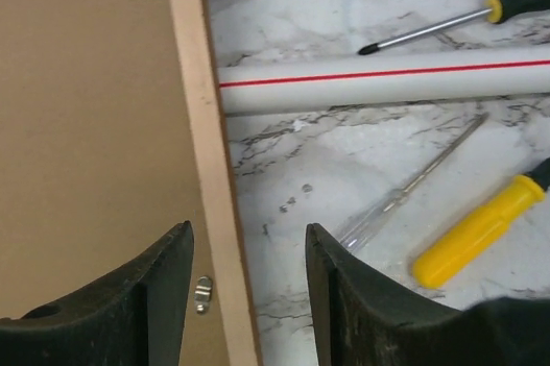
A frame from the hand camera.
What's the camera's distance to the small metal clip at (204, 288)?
Approximately 9.0 inches.
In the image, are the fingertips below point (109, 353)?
No.
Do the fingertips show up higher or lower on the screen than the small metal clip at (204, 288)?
The fingertips are higher in the 2D image.
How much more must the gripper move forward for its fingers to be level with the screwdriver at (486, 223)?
About 1.6 inches.
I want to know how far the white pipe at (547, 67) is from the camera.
The white pipe sits about 8.0 inches away.
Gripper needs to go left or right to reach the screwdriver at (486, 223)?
Should be right.
